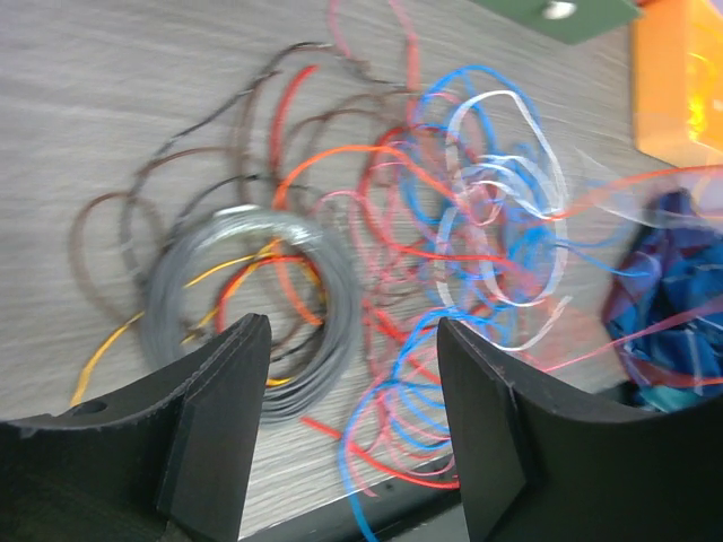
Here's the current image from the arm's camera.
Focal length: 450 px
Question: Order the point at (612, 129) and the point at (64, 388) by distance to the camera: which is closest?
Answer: the point at (64, 388)

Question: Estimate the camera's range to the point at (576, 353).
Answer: 17.8 inches

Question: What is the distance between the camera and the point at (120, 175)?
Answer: 8.2 inches

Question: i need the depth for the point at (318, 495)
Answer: 10.6 inches

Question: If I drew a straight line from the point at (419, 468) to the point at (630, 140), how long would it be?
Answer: 18.5 inches

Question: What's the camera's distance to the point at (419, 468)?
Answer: 12.6 inches

